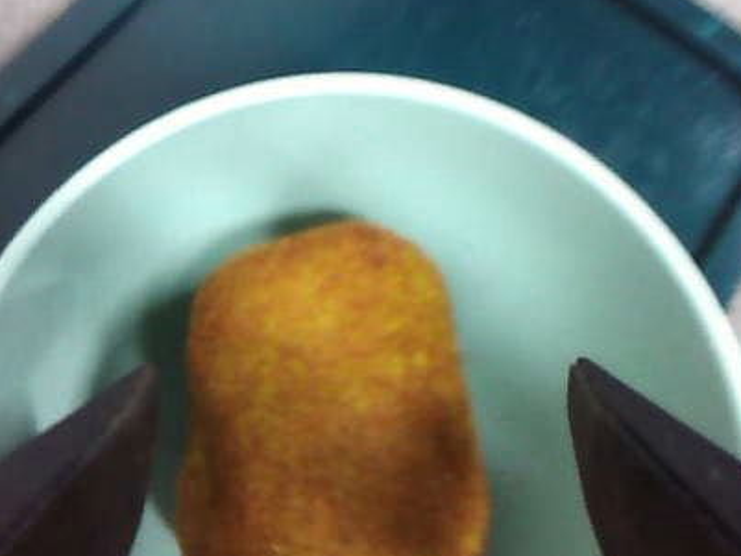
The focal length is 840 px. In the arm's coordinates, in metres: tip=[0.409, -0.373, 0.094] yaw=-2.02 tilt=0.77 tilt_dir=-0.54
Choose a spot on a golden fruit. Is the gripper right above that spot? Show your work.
Golden fruit: pixel (331, 422)
Going straight down, the gripper lands at: (366, 404)
Error right in the image ≈ -0.005 m
Error up in the image ≈ -0.003 m
Image right, in the arm's axes = (cos(yaw), sin(yaw)) = (cos(-2.02), sin(-2.02)) = (-0.434, -0.901)
Image up, in the arm's axes = (-sin(yaw), cos(yaw)) = (0.901, -0.434)
Move = error right × image right + error up × image up = -0.005 × (-0.434, -0.901) + (-0.003) × (0.901, -0.434) = (-0.001, 0.006) m
New position = tip + move = (0.409, -0.373) + (-0.001, 0.006) = (0.408, -0.367) m
Distance to move = √((-0.001)² + 0.006²) = 0.006 m
Lined up (within 0.02 m)? 0.006 < 0.02, so yes
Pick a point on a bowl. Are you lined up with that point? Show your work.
Bowl: pixel (595, 222)
Going straight down, the gripper lands at: (366, 404)
Error right in the image ≈ 0.040 m
Error up in the image ≈ 0.032 m
Image right, in the arm's axes = (cos(yaw), sin(yaw)) = (cos(-2.02), sin(-2.02)) = (-0.434, -0.901)
Image up, in the arm's axes = (-sin(yaw), cos(yaw)) = (0.901, -0.434)
Move = error right × image right + error up × image up = 0.040 × (-0.434, -0.901) + 0.032 × (0.901, -0.434) = (0.011, -0.050) m
New position = tip + move = (0.409, -0.373) + (0.011, -0.050) = (0.420, -0.423) m
Distance to move = √(0.011² + (-0.050)²) = 0.051 m
Lined up (within 0.02 m)? 0.051 ≥ 0.02, so no
